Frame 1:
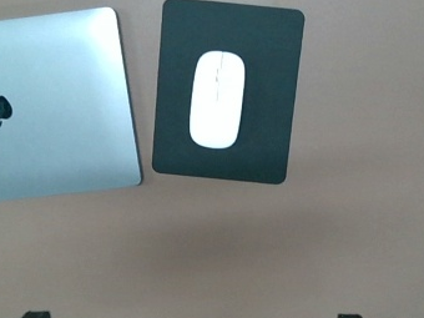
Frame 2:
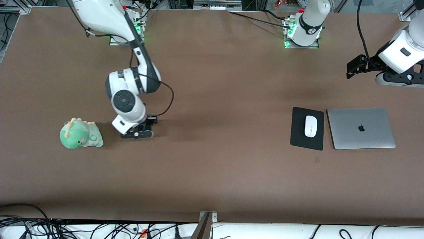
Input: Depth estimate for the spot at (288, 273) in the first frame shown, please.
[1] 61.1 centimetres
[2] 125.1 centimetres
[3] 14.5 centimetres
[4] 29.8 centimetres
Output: [1] 61.1 centimetres
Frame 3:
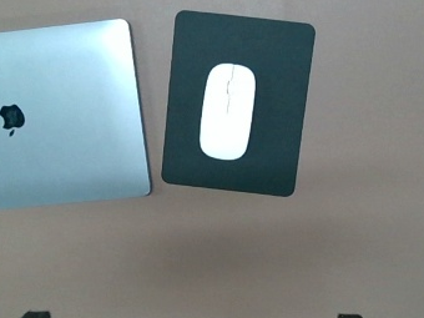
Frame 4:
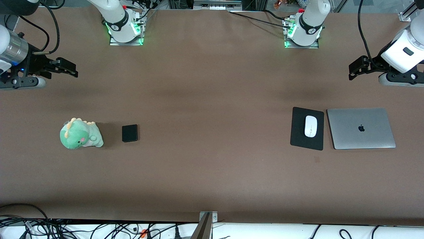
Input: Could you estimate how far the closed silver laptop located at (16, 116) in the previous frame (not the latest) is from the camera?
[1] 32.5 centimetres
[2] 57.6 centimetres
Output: [2] 57.6 centimetres
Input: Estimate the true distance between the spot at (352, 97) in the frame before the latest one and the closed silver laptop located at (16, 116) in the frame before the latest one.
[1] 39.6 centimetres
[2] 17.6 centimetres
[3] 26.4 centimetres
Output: [1] 39.6 centimetres
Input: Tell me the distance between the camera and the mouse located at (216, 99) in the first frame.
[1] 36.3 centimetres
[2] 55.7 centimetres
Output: [2] 55.7 centimetres
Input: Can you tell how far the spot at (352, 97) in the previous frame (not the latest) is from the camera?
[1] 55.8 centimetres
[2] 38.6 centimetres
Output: [1] 55.8 centimetres
